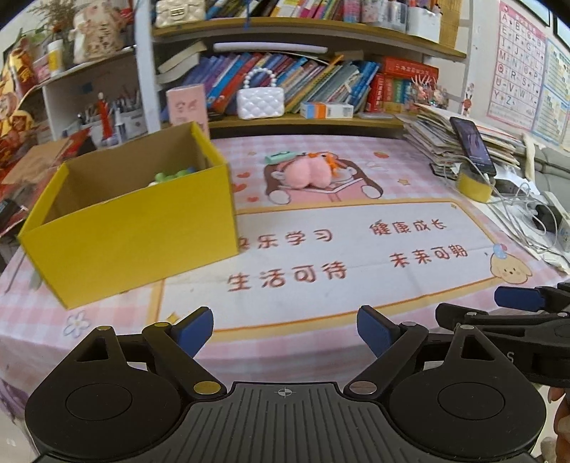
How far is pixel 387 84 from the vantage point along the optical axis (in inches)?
27.96

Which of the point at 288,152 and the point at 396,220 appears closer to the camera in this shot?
the point at 396,220

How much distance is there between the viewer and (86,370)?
0.181 ft

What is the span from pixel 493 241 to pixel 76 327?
0.603m

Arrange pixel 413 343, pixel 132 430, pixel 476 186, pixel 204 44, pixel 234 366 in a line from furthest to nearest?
pixel 204 44 > pixel 476 186 > pixel 234 366 > pixel 413 343 > pixel 132 430

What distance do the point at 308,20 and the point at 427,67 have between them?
1.434 feet

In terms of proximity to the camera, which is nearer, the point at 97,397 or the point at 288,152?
the point at 97,397

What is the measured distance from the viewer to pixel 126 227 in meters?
0.221

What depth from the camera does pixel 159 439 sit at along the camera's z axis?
0.039 meters

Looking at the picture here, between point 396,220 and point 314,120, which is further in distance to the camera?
point 314,120

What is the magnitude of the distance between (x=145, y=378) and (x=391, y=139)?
0.796 metres

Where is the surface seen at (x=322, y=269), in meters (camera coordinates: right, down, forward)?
(0.040, 0.028, 0.300)

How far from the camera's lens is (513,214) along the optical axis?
1.291 ft

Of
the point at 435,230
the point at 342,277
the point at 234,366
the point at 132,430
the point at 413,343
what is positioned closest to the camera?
the point at 132,430

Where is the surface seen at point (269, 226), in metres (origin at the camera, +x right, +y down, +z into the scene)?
(-0.023, -0.025, 0.359)

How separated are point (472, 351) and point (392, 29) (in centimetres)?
76.1

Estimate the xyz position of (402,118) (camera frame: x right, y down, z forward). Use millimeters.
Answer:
(368, -404, 722)

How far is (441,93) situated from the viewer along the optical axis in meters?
0.654

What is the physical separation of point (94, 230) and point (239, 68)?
619 mm

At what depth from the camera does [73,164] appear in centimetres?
30.9

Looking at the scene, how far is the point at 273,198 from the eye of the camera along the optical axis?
416 mm

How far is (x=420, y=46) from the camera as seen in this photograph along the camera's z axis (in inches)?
21.74

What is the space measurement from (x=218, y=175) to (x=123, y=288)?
0.169m
